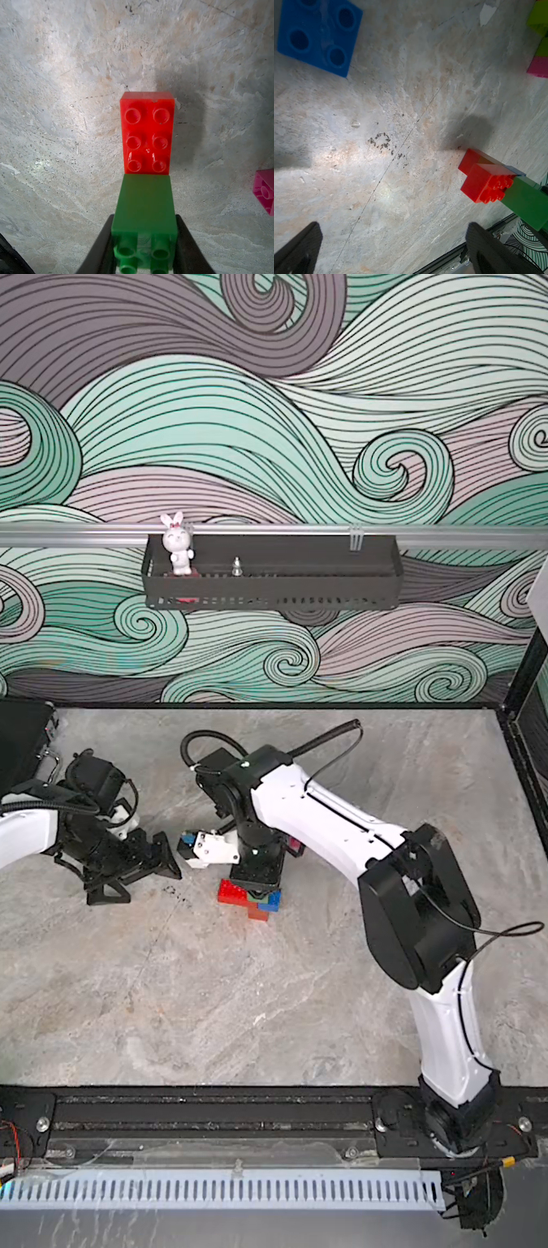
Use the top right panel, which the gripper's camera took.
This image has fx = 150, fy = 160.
the loose blue brick at (319, 35) lateral position vs fingertips ... left: 3.5 centimetres
L/R of the red brick at (483, 183) w.r.t. gripper ... right
gripper advance to level with the loose blue brick at (319, 35) ... 2.3 centimetres
